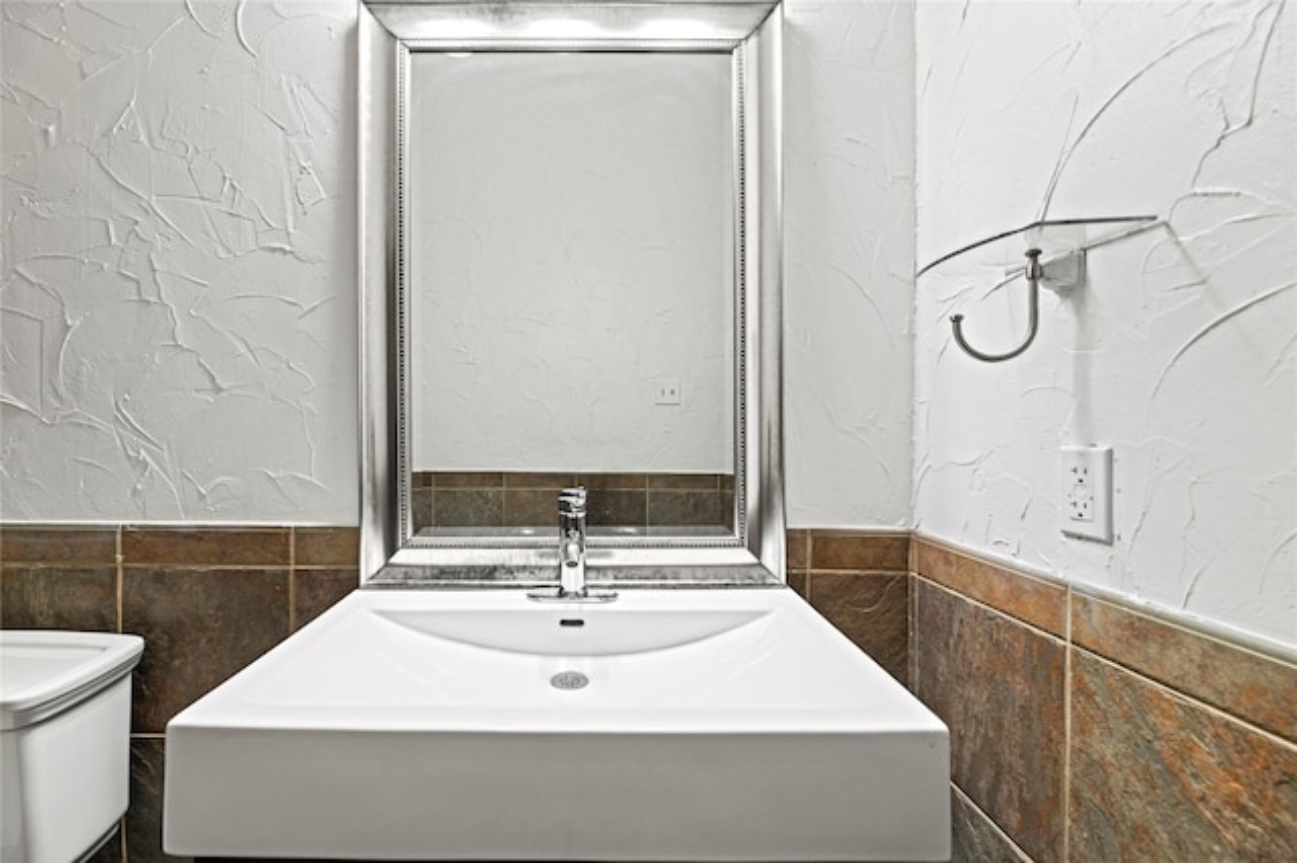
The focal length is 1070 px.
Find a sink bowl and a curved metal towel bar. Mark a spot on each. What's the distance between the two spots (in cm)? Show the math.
Sink bowl: at (574, 626), depth ≈ 144.2 cm
Curved metal towel bar: at (1032, 317), depth ≈ 120.8 cm
Gap in the image plane ≈ 66.5 cm
Depth gap = 144.2 - 120.8 = 23.4 cm
Distance = sqrt(gap in the image plane^2 + depth gap^2) = sqrt(66.5^2 + 23.4^2) = 70.5 cm
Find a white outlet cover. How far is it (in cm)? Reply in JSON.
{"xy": [1087, 493], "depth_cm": 114.7}
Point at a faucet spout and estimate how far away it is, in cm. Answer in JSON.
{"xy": [572, 556], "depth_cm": 147.8}
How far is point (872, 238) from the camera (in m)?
1.603
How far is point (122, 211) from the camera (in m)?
1.595
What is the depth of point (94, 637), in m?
1.555
